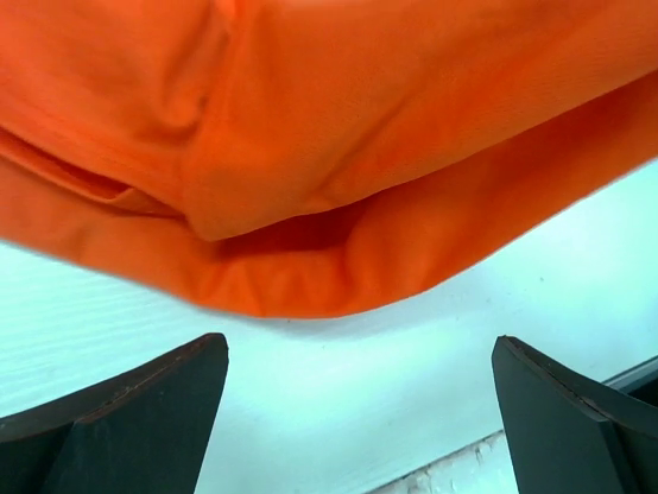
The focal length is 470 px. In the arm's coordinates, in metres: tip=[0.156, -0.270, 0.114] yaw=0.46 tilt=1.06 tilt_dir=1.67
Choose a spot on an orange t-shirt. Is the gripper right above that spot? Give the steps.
Orange t-shirt: pixel (252, 157)
Going straight down, the gripper lands at: (259, 336)
Offset right in the image ~ -0.026 m
Offset up in the image ~ 0.067 m
Image right, in the arm's axes = (cos(yaw), sin(yaw)) = (cos(0.46), sin(0.46)) = (0.896, 0.444)
Image up, in the arm's axes = (-sin(yaw), cos(yaw)) = (-0.444, 0.896)
Move = offset right * image right + offset up * image up = -0.026 * (0.896, 0.444) + 0.067 * (-0.444, 0.896) = (-0.053, 0.048) m
Goal = tip + move = (0.156, -0.270) + (-0.053, 0.048) = (0.103, -0.222) m
Distance to move = sqrt((-0.053)**2 + 0.048**2) = 0.072 m
Lined up (within 0.02 m)? 0.072 >= 0.02, so no
